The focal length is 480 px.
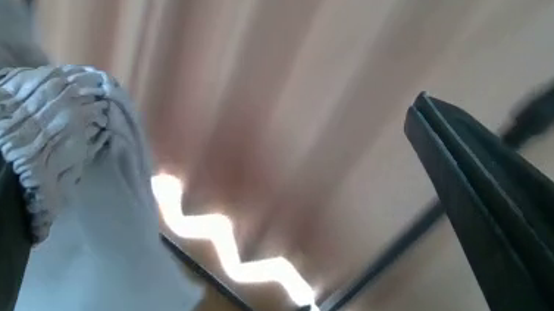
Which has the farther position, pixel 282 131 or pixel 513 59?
pixel 282 131

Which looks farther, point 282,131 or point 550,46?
point 282,131

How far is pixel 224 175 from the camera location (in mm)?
1101

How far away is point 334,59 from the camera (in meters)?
0.79

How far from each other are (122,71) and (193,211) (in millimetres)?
379

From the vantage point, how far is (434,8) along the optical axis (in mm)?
674

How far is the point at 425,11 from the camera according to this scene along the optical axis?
68.1cm

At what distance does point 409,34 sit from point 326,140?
264 millimetres

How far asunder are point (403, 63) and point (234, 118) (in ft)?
1.17

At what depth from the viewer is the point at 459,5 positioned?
658mm

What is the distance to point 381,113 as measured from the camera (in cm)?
82.2

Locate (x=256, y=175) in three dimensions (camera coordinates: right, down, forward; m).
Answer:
(-0.048, 0.043, 1.052)

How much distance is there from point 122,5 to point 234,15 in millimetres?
241

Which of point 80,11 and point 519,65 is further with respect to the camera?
point 80,11

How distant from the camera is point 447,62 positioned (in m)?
0.72

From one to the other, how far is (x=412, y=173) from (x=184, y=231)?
0.54 m

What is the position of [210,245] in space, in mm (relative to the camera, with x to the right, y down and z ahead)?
(-157, 211, 1118)

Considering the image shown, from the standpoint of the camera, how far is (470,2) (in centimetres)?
65.0

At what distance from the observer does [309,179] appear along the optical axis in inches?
39.24

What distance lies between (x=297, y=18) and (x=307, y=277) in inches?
26.45

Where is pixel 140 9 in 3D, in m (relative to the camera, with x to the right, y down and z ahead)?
(-0.261, -0.280, 0.875)
